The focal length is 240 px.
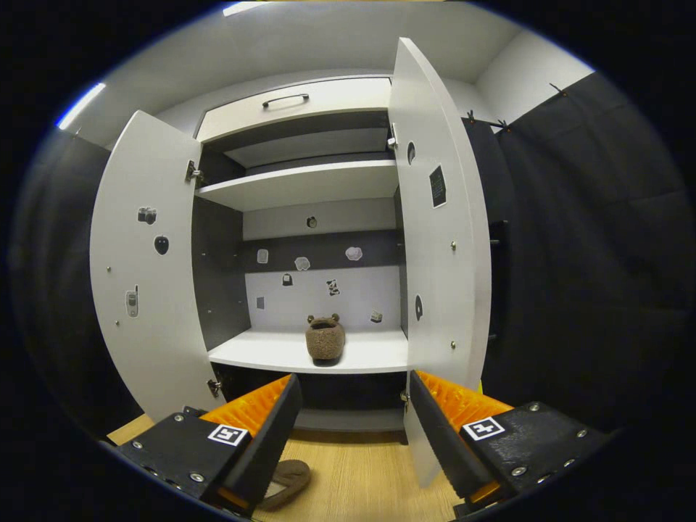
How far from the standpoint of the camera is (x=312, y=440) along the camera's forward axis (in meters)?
0.482

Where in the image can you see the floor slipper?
[287,477]

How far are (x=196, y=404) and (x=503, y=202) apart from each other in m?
1.287

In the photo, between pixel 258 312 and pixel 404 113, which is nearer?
pixel 404 113

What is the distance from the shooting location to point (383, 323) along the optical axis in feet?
2.305

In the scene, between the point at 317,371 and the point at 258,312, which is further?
the point at 258,312

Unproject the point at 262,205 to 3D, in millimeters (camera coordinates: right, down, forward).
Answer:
(-270, -199, 678)

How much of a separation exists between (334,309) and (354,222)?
315 millimetres

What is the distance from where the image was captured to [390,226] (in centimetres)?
70.1

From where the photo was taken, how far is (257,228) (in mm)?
734

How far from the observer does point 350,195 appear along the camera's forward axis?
2.189 feet

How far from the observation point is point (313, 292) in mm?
720

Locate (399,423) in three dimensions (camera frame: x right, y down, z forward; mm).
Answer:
(129, 456, 435)

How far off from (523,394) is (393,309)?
83.3cm

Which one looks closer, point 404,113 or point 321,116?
point 404,113

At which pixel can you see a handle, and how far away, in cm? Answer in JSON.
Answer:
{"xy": [287, 99], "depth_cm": 43.7}

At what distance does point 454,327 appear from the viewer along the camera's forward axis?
18.6 centimetres

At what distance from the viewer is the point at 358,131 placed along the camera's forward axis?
524 millimetres

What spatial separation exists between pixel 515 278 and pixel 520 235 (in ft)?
0.696
